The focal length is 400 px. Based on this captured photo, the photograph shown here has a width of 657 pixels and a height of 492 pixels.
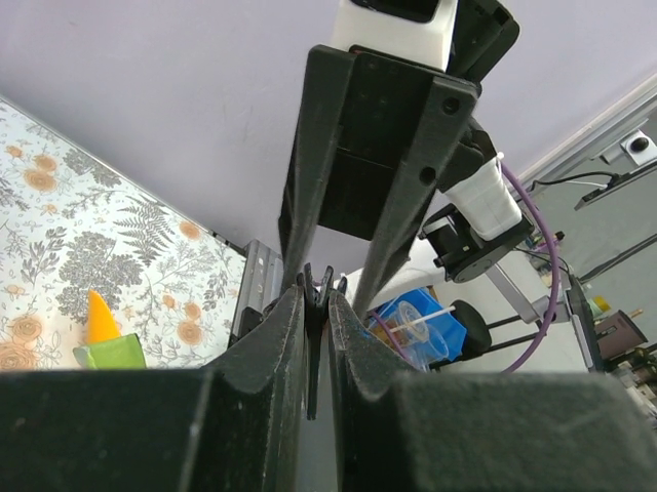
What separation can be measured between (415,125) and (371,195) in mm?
45

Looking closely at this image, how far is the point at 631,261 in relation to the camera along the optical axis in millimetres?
2454

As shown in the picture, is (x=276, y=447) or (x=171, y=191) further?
(x=171, y=191)

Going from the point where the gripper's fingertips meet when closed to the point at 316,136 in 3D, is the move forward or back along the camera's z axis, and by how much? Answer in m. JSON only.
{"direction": "forward", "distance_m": 0.039}

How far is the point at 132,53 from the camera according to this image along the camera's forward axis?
0.617 metres

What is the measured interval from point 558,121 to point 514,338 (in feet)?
5.892

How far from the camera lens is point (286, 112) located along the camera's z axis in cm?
67.7

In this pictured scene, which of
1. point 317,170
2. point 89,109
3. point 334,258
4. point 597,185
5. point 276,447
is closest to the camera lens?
point 276,447

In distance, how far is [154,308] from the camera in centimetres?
57.0

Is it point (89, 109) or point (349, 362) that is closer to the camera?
point (349, 362)

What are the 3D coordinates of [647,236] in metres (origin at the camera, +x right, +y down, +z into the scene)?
(1.981, -0.082, 2.410)

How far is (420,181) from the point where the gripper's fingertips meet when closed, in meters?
0.078

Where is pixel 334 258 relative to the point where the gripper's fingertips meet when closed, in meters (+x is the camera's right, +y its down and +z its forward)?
(0.031, 0.002, 0.739)

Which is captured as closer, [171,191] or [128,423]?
[128,423]

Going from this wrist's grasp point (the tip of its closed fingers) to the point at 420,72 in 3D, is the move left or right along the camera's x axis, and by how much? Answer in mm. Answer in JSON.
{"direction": "right", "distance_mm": 47}

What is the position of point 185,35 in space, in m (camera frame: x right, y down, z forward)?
(-0.204, -0.325, 0.603)

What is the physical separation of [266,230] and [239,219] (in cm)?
5.8

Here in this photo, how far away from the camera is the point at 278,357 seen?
8.3cm

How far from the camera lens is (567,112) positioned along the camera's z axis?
26.93 inches

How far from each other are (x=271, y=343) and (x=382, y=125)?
14.0 cm

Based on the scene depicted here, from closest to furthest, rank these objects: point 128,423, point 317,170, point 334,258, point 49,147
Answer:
point 128,423, point 317,170, point 49,147, point 334,258

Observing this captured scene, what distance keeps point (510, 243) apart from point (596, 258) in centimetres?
255.7

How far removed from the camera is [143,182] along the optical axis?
748 mm

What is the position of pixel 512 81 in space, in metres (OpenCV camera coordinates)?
(0.314, -0.275, 0.650)

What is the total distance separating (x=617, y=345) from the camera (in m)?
2.099

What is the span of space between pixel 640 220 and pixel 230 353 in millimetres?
3076

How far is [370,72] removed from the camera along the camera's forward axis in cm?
18.4
